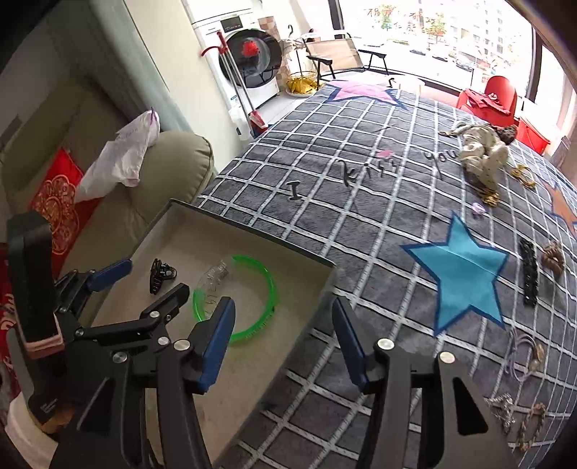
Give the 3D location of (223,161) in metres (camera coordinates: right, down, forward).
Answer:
(-0.325, -0.472, 1.141)

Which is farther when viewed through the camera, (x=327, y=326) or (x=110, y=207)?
(x=110, y=207)

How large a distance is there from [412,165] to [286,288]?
8.54 inches

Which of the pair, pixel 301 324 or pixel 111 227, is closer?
pixel 301 324

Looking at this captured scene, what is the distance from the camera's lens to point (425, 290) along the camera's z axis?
0.523 ft

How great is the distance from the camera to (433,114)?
0.288m

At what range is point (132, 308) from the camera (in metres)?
0.209

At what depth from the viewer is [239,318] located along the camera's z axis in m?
0.181

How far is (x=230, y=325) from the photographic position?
106mm

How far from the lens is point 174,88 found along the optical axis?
670 millimetres

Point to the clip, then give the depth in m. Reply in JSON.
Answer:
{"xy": [161, 274], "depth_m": 0.212}

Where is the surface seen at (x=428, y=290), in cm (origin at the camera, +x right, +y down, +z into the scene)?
(12.6, 3.8, 15.9)

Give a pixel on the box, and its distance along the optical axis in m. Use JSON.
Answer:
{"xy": [188, 231], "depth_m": 0.239}

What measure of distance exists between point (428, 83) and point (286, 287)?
2.048m

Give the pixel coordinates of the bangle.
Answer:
(252,299)

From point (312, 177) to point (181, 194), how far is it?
33.5 cm

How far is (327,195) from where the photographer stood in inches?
9.13

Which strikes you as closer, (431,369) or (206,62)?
(431,369)

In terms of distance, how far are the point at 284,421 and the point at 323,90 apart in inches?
21.24

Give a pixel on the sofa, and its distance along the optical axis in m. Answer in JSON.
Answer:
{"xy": [162, 173], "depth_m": 0.441}

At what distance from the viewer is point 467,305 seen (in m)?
0.141
